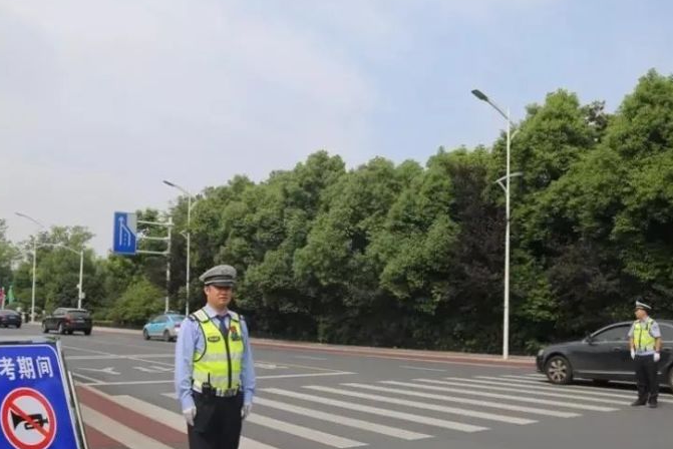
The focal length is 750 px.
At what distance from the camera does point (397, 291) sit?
101 feet

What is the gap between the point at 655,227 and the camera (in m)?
23.1

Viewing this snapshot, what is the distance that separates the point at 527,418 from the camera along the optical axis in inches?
411

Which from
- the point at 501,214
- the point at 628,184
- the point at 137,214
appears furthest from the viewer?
the point at 137,214

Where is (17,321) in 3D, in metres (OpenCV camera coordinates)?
(-22.69, 6.91, 53.38)

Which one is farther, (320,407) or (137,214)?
(137,214)

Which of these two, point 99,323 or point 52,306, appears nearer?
point 99,323

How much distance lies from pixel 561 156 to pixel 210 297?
2353cm

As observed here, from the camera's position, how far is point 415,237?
1210 inches

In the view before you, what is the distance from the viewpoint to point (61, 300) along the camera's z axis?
254 feet

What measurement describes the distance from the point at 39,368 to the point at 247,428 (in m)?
4.99

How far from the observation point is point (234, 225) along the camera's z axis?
44.9 meters

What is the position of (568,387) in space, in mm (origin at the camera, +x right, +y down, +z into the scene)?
(4681, 3293, 14932)

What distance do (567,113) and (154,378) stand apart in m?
18.0

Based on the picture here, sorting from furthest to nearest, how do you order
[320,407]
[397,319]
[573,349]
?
[397,319] → [573,349] → [320,407]

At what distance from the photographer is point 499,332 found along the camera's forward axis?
94.4ft

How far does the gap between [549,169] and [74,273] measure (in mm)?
62557

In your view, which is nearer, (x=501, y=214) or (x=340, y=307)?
(x=501, y=214)

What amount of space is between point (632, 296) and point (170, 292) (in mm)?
33268

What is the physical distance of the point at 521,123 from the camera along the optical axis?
2855 centimetres

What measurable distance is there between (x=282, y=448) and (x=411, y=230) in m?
23.6

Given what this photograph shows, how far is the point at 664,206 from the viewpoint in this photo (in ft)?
72.6

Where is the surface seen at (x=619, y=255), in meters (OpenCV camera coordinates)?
(8.97, 0.97, 23.62)
